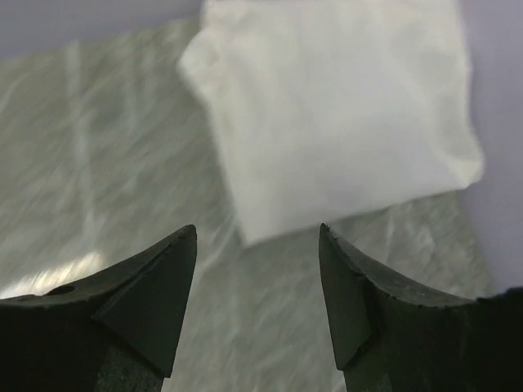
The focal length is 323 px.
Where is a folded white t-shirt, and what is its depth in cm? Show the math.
Location: (343, 114)
Edges: (211, 127), (470, 59)
Apparent size = √((470 - 211)² + (127 - 59)²) = 268 px
True size ≈ 26.9 cm
Depth = focal length × true size / apparent size = 323 × 26.9 / 268 = 32.4 cm
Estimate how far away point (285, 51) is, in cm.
33.4
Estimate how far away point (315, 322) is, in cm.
31.1
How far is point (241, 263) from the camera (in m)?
0.30
